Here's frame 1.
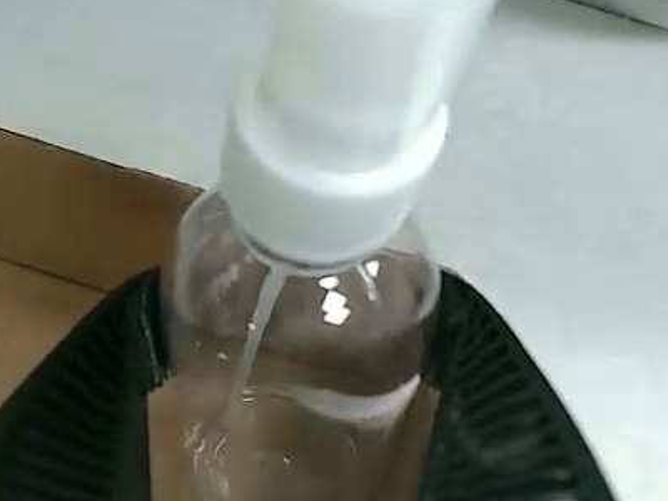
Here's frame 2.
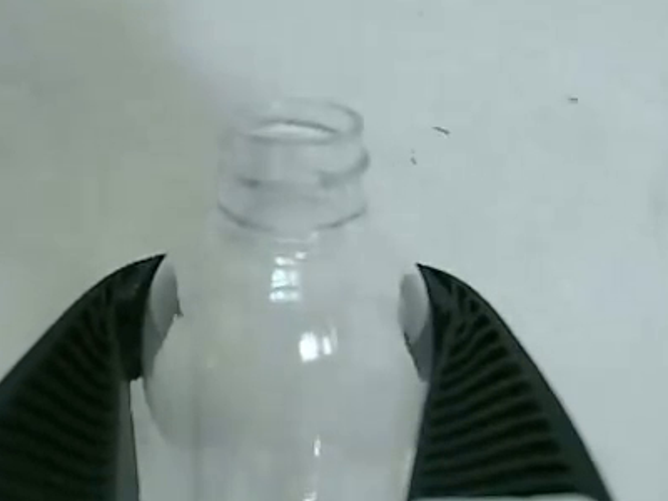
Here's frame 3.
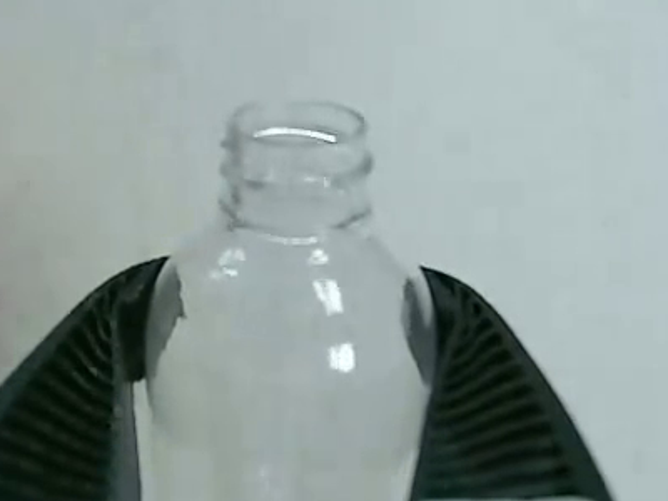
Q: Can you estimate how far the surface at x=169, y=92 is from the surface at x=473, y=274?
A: 148 mm.
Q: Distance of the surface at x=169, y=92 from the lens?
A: 315 mm.
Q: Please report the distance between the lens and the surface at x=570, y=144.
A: 333 mm.
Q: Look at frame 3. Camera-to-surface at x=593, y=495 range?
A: 86 mm.
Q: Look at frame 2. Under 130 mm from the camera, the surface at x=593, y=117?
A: No.
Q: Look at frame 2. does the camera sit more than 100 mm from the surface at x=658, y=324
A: Yes.
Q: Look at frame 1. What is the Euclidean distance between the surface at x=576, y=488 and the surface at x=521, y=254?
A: 159 mm.
